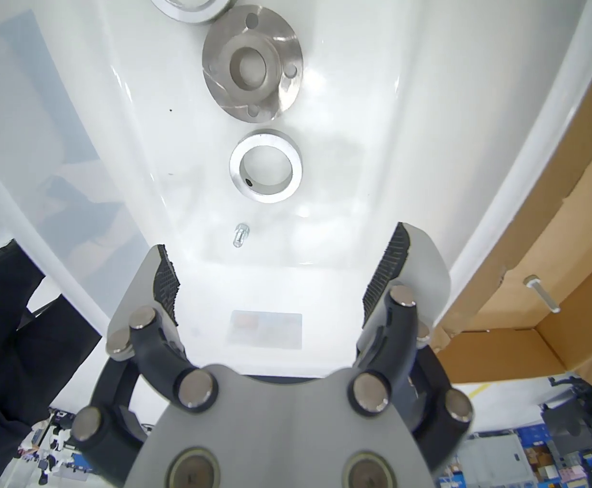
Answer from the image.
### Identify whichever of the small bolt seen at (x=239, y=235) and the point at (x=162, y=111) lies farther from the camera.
The small bolt seen at (x=239, y=235), by depth.

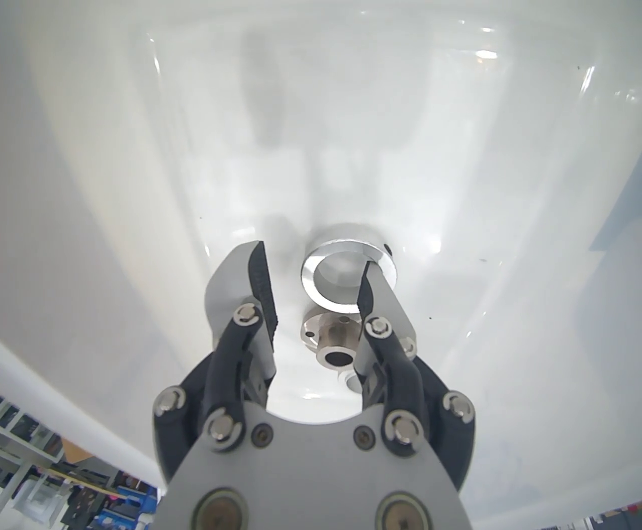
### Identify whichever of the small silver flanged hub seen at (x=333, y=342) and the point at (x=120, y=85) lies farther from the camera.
The small silver flanged hub seen at (x=333, y=342), by depth.

